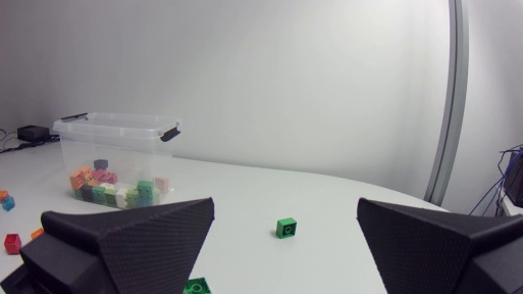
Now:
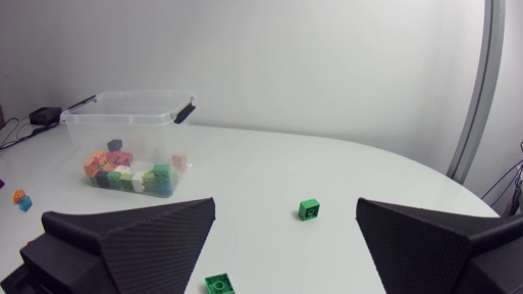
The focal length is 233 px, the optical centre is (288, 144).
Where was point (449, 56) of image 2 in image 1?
[419, 88]
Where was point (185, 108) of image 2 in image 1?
[170, 130]
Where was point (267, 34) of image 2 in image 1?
[248, 72]
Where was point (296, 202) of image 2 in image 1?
[273, 223]
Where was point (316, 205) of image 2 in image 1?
[293, 223]
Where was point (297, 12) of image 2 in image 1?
[276, 52]
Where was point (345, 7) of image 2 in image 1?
[320, 47]
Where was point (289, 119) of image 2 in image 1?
[267, 154]
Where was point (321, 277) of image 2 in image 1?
[300, 286]
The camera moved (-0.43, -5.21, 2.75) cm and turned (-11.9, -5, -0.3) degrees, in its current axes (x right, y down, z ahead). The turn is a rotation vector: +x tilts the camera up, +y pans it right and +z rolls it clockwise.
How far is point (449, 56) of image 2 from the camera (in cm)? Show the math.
In image 1: (419, 88)
Lens distortion: too large to triangulate
Depth by eye ≈ 65.3 cm
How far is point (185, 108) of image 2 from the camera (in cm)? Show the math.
In image 1: (170, 130)
Lens distortion: too large to triangulate
Depth by eye ≈ 40.6 cm
